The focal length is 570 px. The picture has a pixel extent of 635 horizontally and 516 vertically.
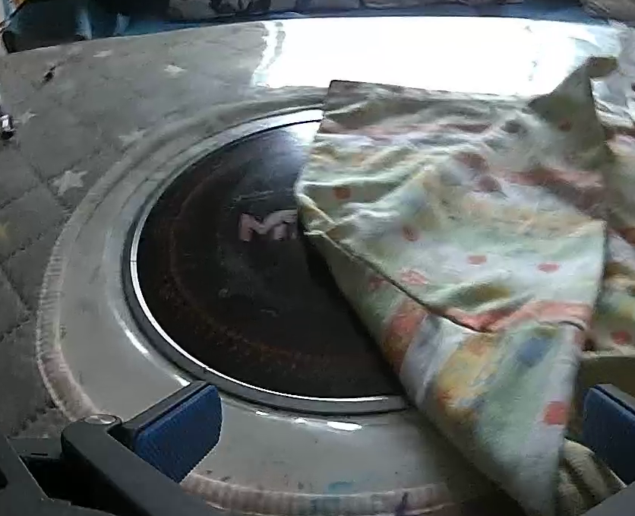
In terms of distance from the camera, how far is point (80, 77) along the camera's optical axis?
46.5 centimetres

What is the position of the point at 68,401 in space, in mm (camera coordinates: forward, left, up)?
(211, 104, -58)

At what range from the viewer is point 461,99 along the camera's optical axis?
389 millimetres

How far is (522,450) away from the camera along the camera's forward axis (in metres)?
0.157

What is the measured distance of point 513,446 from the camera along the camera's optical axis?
159 mm

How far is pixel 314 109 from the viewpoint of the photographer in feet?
1.299

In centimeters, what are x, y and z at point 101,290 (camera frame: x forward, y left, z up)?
(26.2, 10.6, -1.6)

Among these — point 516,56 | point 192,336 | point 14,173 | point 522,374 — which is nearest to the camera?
point 522,374

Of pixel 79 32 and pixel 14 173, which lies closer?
pixel 14 173

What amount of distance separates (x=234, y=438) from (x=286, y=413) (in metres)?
0.022

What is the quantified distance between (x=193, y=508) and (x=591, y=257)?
21.8cm

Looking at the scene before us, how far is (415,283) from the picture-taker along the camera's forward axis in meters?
0.232

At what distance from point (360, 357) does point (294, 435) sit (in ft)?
0.147

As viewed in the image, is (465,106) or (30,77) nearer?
(465,106)

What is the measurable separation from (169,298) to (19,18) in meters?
1.287

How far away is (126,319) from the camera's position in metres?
0.248

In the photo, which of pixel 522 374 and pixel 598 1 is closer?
pixel 522 374

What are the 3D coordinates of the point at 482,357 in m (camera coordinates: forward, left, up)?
(0.189, -0.057, -0.035)

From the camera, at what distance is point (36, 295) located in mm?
259

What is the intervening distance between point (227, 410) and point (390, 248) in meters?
0.101

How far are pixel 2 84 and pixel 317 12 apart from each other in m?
1.208

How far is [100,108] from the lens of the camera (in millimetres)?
412

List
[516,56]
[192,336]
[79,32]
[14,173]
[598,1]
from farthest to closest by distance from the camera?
[598,1] > [79,32] > [516,56] > [14,173] > [192,336]
